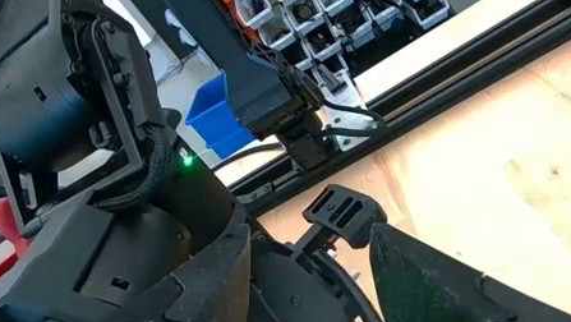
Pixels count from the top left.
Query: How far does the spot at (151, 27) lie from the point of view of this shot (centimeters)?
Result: 454.4
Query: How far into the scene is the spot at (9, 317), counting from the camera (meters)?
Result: 0.126
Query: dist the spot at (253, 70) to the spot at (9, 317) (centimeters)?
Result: 32.7
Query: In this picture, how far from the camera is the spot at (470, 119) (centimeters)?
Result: 44.6
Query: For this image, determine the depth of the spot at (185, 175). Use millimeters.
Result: 193
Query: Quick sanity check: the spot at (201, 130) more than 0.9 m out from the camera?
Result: Yes
